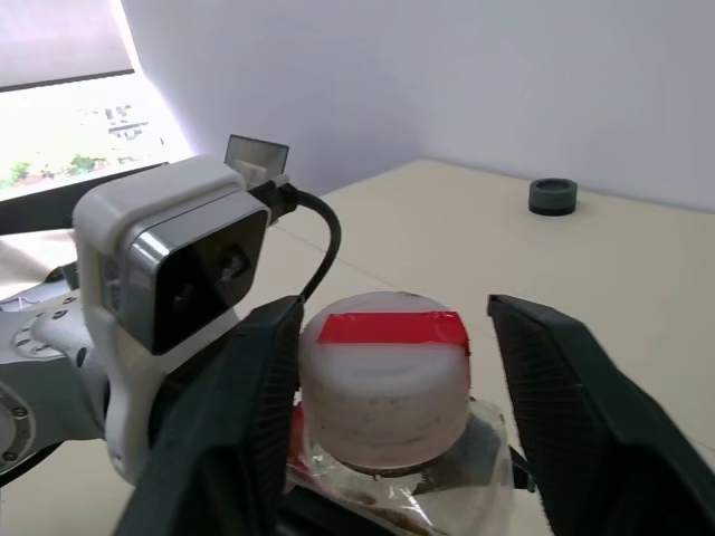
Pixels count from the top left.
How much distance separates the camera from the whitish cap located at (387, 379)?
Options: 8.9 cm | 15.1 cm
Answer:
8.9 cm
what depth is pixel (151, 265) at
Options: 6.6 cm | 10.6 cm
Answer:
10.6 cm
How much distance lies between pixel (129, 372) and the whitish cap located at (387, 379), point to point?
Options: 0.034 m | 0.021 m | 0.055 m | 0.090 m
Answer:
0.090 m
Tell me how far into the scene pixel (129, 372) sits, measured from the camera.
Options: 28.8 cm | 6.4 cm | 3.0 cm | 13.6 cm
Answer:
13.6 cm
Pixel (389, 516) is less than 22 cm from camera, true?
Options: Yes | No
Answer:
Yes
